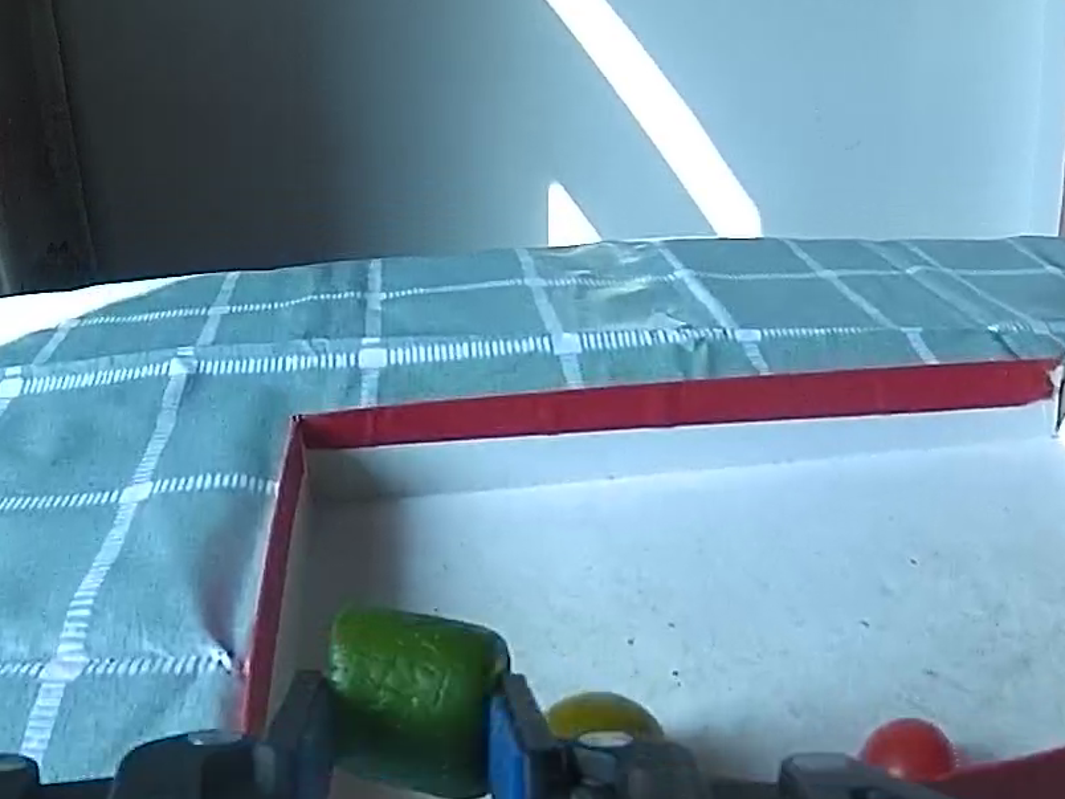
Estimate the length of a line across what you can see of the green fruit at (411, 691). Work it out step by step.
Real size: about 2.6 cm
Edges: (397, 784), (424, 615)
Size in pixels = sqrt((424 - 397)^2 + (784 - 615)^2) = 171 px
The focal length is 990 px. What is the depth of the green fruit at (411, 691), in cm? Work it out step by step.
Depth = focal length * real size / size in pixels = 990 * 2.6 / 171 = 15.1 cm
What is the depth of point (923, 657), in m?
0.255
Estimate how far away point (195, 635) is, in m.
0.288
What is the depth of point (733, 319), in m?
0.487
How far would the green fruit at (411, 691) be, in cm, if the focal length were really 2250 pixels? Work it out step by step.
Depth = focal length * real size / size in pixels = 2250 * 2.6 / 171 = 34.2 cm
